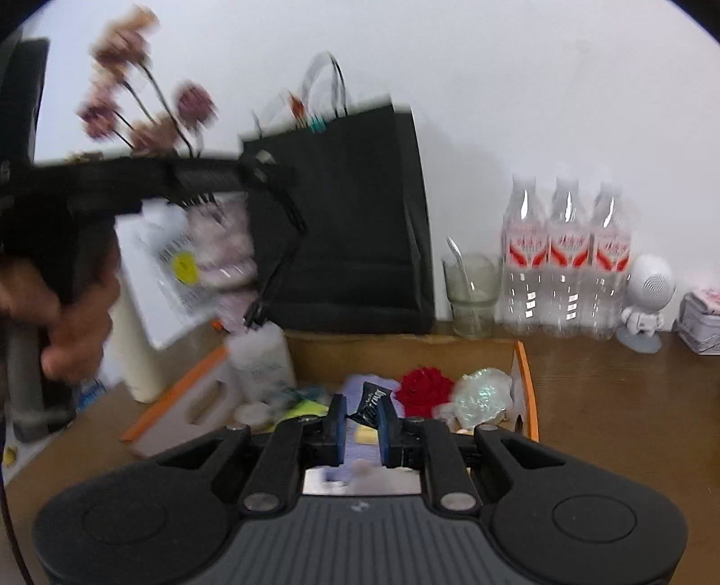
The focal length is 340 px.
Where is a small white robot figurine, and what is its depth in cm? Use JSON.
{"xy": [646, 302], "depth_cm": 33.9}
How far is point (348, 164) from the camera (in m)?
0.376
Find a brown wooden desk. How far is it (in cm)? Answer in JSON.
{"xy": [608, 405], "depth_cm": 29.2}
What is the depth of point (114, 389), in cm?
44.9
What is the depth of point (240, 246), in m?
0.506
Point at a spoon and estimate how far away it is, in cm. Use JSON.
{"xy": [461, 264], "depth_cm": 46.1}
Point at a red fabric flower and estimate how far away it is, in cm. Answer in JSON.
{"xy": [425, 389], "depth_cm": 31.9}
